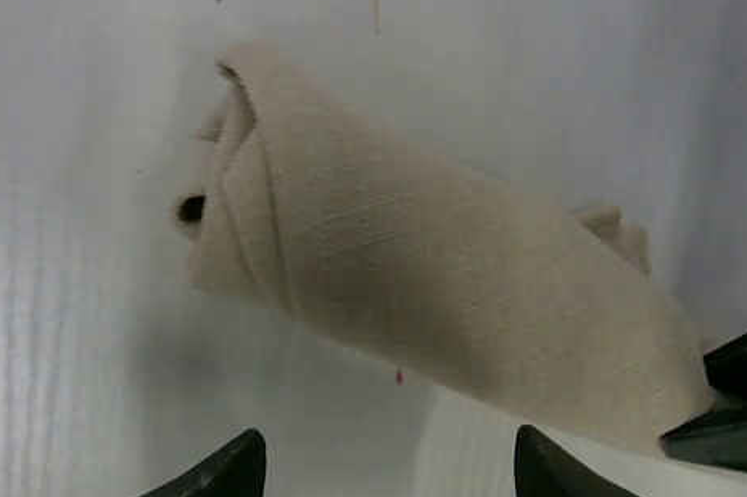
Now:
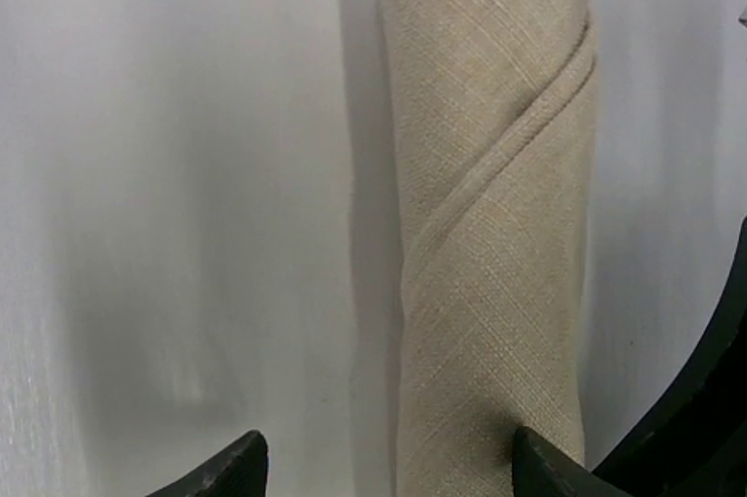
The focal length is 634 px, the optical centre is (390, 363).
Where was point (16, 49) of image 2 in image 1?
out of view
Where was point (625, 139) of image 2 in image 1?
out of view
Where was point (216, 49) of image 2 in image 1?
out of view
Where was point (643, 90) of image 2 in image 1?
out of view
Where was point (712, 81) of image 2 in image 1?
out of view
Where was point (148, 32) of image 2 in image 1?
out of view
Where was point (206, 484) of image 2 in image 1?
on the gripper
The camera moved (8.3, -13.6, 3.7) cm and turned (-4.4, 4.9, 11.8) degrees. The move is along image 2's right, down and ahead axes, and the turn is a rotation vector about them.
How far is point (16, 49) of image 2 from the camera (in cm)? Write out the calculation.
In image 1: out of view, so can't triangulate
Estimated depth ≈ 12.7 cm
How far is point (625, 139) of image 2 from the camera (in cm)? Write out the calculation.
In image 1: out of view, so can't triangulate
Estimated depth ≈ 20.0 cm
